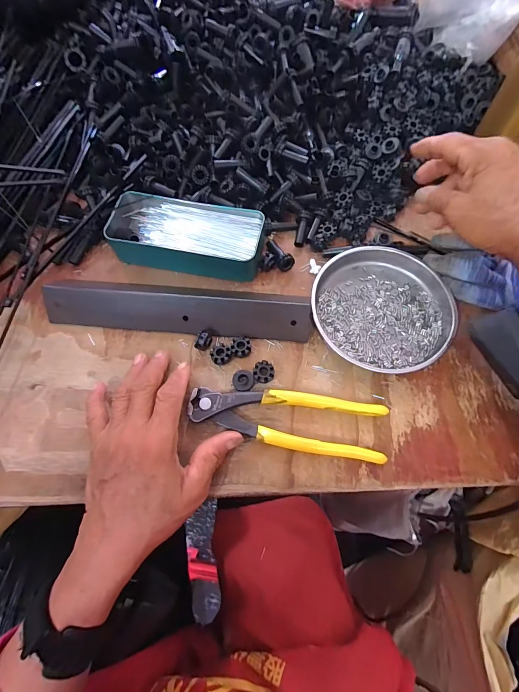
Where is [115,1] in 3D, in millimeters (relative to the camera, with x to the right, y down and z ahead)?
(-188, -450, 439)

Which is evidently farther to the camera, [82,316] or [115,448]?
[82,316]

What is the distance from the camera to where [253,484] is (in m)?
0.27

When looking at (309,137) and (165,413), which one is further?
(309,137)

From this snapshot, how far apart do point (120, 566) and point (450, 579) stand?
44.2cm

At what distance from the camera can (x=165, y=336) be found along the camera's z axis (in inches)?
12.91

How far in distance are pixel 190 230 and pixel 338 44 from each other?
278mm

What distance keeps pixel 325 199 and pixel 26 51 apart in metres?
0.39

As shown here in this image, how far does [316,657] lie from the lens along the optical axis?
32.9cm

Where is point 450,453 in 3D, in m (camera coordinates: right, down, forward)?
(0.158, 0.089, 0.278)

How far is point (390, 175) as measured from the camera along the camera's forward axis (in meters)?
0.36

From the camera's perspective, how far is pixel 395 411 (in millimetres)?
294

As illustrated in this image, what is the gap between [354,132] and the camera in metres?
0.40

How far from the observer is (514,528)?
0.40 metres

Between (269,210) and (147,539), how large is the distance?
0.32m

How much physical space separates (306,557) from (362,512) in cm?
25.0

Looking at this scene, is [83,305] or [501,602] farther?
[501,602]

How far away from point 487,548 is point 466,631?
0.10m

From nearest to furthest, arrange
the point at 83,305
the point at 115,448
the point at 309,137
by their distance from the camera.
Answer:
1. the point at 115,448
2. the point at 83,305
3. the point at 309,137

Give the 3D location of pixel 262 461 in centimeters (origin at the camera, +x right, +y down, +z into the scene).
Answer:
(0.2, 9.6, 28.0)

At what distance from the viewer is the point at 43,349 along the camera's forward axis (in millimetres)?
328

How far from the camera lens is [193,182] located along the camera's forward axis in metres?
0.36

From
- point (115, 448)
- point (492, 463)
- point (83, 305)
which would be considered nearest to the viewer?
point (115, 448)
